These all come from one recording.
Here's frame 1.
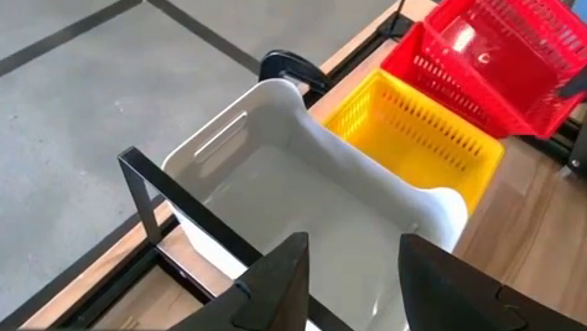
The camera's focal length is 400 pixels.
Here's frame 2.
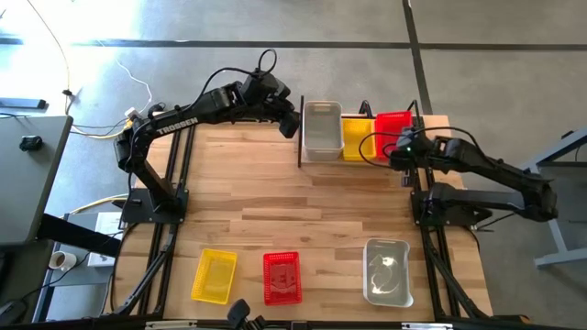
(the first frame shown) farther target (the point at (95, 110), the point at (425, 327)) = point at (95, 110)
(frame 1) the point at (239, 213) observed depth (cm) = 36
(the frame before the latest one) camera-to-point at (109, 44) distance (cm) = 174
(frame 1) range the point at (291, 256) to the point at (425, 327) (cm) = 3
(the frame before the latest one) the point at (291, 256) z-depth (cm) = 9
